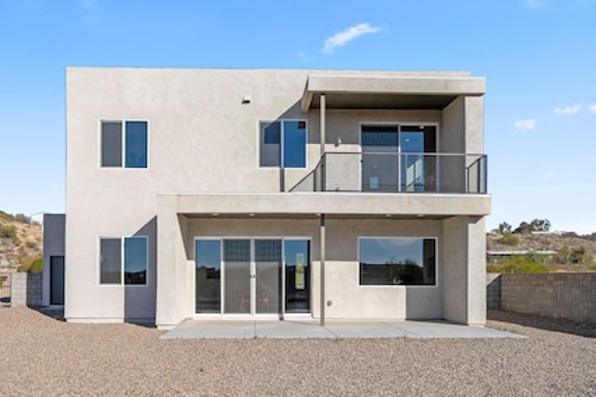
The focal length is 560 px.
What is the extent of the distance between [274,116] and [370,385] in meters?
8.93

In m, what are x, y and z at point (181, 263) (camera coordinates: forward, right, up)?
(13.47, -2.85, -1.59)

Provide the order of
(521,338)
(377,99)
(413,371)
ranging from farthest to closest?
1. (377,99)
2. (521,338)
3. (413,371)

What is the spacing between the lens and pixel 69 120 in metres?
14.5

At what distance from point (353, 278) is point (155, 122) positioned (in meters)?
6.61

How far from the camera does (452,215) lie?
14.1 meters

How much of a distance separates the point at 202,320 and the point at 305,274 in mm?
2919

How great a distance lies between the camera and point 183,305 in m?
13.9

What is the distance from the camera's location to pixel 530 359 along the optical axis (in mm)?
9381

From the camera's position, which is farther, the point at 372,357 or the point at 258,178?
the point at 258,178

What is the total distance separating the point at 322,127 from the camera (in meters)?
13.4

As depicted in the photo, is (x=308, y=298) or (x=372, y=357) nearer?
(x=372, y=357)

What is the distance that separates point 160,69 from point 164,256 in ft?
16.8

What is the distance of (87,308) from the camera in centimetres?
1419

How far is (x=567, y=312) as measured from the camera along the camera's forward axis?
51.0ft

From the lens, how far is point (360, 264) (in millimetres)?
14805

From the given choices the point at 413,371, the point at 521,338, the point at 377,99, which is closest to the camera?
the point at 413,371

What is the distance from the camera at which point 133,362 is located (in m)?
8.79

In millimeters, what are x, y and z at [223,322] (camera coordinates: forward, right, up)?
(13958, -1896, -3128)

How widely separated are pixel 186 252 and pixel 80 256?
279cm

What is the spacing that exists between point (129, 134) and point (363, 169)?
617 cm

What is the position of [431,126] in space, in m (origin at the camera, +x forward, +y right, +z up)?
(15.32, 3.57, 1.93)

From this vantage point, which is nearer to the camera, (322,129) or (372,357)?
(372,357)
